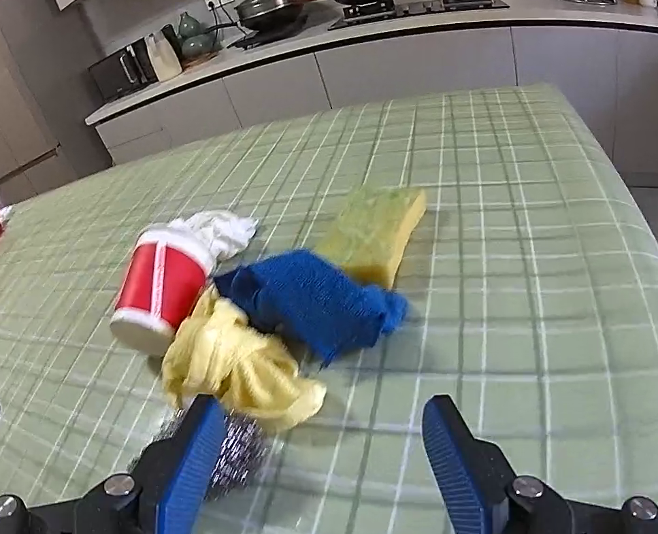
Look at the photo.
The real-world distance between the point at x=120, y=277 and the point at x=175, y=214 is approximately 106 mm.
Seen from the camera, the point at x=120, y=277 lies at a depth of 402 mm.
The point at x=175, y=214 sits 470 mm from the camera.
